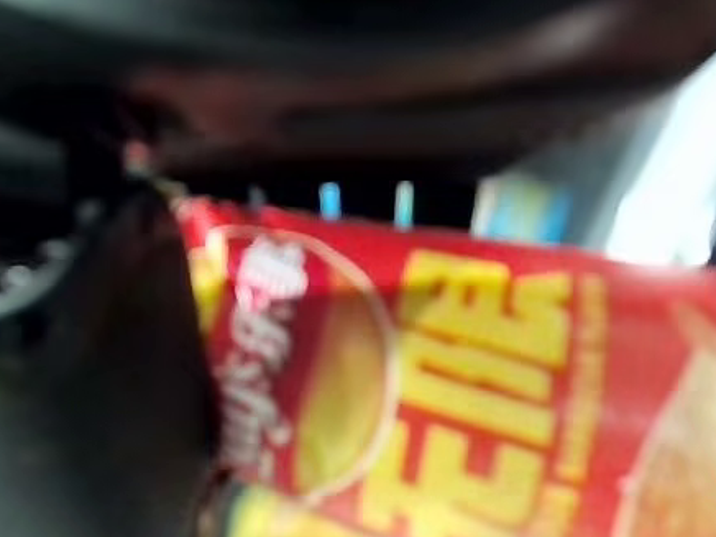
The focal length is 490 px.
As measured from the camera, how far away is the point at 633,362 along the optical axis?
0.254 feet

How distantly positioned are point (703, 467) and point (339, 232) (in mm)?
68

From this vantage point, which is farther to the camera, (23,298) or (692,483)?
(692,483)

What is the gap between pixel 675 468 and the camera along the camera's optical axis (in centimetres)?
7.5

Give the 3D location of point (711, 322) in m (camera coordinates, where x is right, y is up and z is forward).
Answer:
(0.055, -0.008, 0.076)

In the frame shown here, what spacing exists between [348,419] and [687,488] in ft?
0.174

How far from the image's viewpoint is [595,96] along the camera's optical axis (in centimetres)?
5.9

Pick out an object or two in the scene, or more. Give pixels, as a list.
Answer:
- label [478, 408]

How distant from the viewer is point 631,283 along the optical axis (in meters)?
0.080

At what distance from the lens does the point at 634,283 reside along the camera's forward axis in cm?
8.0

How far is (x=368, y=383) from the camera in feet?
0.273

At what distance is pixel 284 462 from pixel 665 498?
2.41 inches

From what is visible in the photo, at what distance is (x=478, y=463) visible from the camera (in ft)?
0.264

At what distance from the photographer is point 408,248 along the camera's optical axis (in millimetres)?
85

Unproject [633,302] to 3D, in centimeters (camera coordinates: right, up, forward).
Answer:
(4.4, -0.6, 7.9)

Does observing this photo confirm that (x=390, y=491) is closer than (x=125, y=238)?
No
